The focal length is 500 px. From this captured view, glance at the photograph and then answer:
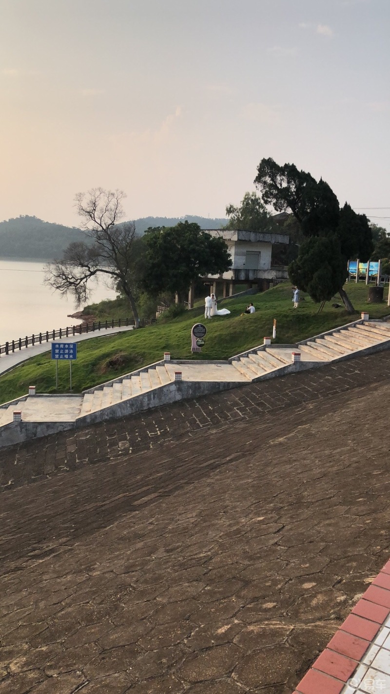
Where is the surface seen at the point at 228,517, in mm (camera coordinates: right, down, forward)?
(382, 1941, 5770)

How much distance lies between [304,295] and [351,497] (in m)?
24.0

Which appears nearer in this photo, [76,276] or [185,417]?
[185,417]

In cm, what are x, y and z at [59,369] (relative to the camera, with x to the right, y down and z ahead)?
(-560, 94, 2089)

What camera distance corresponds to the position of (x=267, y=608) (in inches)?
148

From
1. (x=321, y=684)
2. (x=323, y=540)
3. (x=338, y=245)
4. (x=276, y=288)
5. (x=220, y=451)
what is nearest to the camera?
(x=321, y=684)

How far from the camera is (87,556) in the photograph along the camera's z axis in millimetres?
5625

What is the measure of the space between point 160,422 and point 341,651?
1027 centimetres

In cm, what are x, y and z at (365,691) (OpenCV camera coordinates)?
(95, 191, 280)

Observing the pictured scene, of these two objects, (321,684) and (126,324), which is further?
(126,324)

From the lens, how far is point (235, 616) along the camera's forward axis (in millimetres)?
3723

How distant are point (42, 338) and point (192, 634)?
3447 centimetres

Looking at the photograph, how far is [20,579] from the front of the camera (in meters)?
5.47

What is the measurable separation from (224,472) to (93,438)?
5931 millimetres

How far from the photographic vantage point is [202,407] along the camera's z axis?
45.3 ft

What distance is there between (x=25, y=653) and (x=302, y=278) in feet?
60.3

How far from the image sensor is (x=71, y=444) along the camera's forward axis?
12.9 metres

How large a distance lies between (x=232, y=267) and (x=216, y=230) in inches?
128

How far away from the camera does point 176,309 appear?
110 ft

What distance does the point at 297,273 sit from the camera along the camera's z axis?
2073 centimetres

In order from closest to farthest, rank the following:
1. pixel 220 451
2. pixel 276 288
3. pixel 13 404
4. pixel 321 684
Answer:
pixel 321 684, pixel 220 451, pixel 13 404, pixel 276 288

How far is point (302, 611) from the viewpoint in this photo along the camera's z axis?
3.63m

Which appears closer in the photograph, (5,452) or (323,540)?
(323,540)
